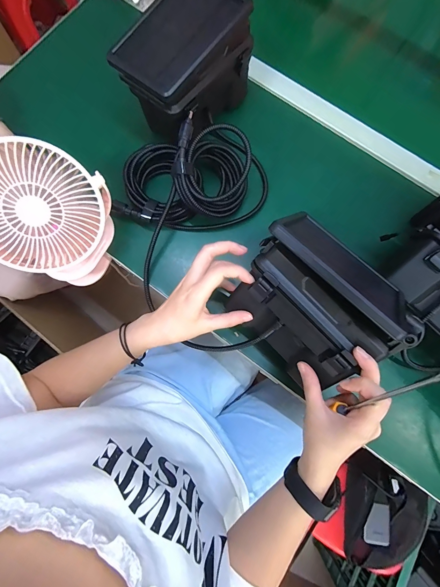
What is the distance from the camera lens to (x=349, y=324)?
29.0 cm

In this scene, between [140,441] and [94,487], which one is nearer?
[94,487]

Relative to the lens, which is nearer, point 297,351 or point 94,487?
point 94,487

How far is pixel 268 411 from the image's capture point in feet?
1.874

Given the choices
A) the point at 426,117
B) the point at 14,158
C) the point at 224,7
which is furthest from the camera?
the point at 426,117

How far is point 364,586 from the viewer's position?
68.4 centimetres

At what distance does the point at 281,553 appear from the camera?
1.072 feet

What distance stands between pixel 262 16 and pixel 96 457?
1.055m

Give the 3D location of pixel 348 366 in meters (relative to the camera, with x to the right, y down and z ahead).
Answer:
(0.134, 0.076, 0.289)

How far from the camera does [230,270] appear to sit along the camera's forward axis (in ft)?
1.023

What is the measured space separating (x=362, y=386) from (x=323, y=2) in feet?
2.944

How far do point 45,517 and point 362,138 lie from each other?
0.641 m

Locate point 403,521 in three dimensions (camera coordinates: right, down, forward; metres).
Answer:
(0.374, 0.464, 0.565)

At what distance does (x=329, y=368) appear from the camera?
308 millimetres

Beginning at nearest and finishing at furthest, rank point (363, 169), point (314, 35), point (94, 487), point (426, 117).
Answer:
point (94, 487) < point (363, 169) < point (314, 35) < point (426, 117)

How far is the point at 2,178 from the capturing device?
0.305 m

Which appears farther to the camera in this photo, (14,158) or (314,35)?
(314,35)

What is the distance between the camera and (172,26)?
35.3 centimetres

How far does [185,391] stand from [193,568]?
0.269 meters

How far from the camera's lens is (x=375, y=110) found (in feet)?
2.960

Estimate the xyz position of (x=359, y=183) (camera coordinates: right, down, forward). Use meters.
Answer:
(0.251, -0.196, 0.498)

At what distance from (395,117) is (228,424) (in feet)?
3.447

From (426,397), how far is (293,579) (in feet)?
3.250
